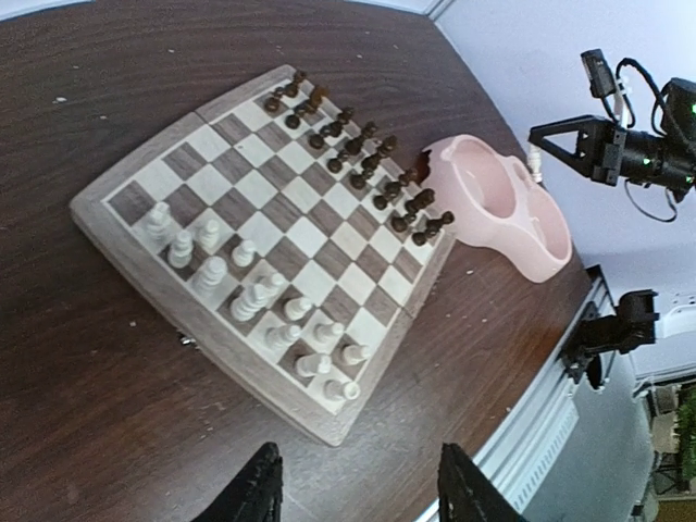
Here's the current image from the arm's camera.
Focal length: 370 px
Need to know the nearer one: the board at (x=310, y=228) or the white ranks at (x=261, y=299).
I'd say the white ranks.
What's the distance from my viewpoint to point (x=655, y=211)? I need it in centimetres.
56.0 centimetres, roughly.
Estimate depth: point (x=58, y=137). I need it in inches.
Estimated at 9.5 inches.
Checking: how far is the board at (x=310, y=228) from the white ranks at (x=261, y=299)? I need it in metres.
Straight line: 0.088 metres.
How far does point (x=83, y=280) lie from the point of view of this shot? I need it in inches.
Close to 9.0 inches.
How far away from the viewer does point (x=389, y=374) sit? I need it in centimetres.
It's roughly 34.6 centimetres from the lens.
